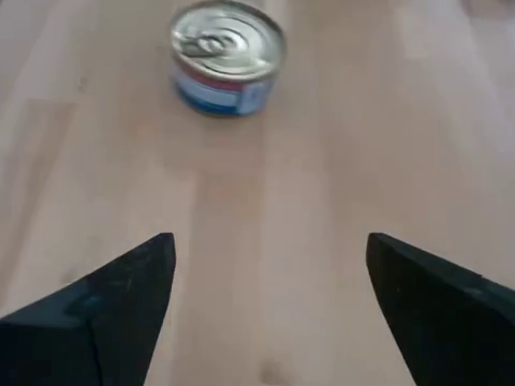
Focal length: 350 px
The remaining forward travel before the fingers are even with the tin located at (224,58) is 16.9 centimeters.
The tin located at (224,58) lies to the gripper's left.
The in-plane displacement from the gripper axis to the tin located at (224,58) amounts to 2.1 centimeters to the left and 5.8 centimeters up.
